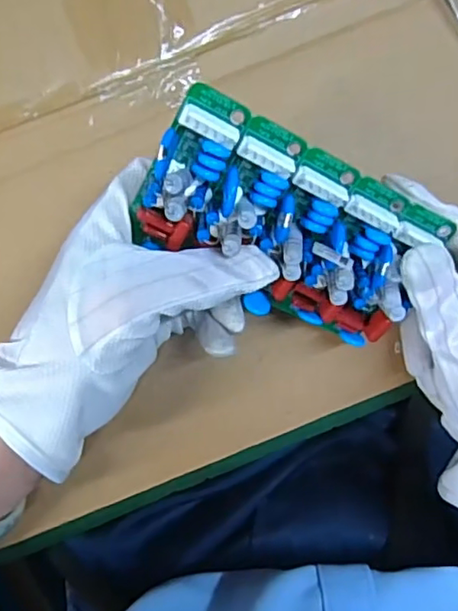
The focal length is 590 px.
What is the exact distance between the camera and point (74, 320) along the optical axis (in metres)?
0.23

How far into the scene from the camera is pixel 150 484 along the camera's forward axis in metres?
0.32

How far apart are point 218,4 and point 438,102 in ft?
0.41

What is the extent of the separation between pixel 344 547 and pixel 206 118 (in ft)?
0.99

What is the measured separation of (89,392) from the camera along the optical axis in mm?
238

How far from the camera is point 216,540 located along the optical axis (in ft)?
1.30

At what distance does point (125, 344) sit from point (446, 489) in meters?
0.18

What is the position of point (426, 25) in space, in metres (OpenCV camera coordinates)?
(0.101, -0.143, 0.309)

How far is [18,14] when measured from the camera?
0.29m

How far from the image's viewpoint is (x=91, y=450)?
0.32 m

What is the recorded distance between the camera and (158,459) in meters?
0.32

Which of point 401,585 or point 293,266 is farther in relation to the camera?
point 401,585

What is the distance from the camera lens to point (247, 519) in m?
0.40

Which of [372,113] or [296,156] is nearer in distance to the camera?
[296,156]

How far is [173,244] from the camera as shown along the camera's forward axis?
0.836ft

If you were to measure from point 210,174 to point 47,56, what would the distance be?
0.13 m

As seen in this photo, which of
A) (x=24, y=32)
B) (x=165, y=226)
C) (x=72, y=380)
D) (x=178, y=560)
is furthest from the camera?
(x=178, y=560)

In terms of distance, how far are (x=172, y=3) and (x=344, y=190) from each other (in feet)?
0.45

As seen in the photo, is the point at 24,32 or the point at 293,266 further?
the point at 24,32

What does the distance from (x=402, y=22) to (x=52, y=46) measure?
178 millimetres

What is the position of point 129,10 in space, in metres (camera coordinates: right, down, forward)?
(-0.050, -0.146, 0.298)

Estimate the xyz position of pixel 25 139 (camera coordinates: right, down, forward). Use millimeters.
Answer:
(-103, -83, 301)

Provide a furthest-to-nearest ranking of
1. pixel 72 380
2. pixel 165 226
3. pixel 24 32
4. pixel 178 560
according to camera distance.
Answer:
pixel 178 560, pixel 24 32, pixel 165 226, pixel 72 380
